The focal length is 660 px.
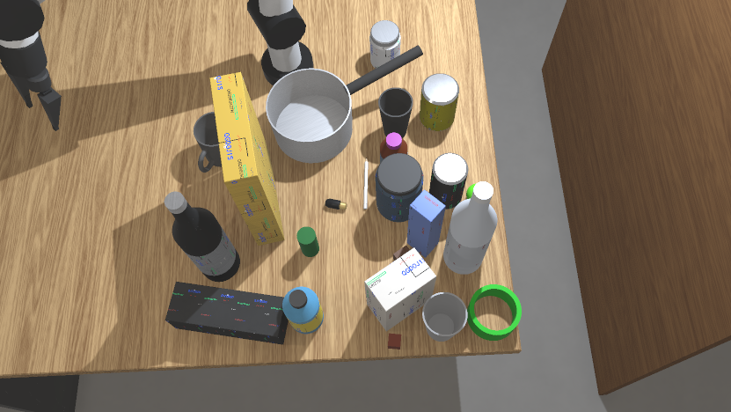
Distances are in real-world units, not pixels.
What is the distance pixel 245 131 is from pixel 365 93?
1.406 ft

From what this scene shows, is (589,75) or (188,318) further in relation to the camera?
(589,75)

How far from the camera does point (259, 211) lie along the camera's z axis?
1149 mm

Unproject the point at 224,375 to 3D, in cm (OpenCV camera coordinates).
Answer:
(-39.2, 47.2, 184.4)

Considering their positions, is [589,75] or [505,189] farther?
[505,189]

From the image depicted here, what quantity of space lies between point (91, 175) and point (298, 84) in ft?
1.535

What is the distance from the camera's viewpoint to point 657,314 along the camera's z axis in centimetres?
138.1

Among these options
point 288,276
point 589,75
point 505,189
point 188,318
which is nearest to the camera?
point 188,318

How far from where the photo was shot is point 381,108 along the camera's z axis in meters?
1.276

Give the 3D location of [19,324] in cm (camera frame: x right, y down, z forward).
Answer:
(-64.9, 22.2, 124.5)

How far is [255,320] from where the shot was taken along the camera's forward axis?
116.4 centimetres

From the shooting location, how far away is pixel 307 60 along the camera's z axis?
1418 mm

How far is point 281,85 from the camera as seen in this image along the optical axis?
4.406 feet

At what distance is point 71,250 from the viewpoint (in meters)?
1.301

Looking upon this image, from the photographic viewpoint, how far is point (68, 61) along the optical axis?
148.1cm

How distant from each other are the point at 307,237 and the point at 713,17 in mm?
793

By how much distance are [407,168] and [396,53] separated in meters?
0.322

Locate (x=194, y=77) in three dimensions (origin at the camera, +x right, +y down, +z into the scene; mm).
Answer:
(-375, -282, 1452)

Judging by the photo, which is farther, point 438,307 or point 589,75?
point 589,75

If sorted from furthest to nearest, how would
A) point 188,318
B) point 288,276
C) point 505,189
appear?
point 505,189 → point 288,276 → point 188,318

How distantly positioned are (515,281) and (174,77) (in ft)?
3.613

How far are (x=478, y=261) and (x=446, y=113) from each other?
311 millimetres

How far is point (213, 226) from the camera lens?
1.099 meters
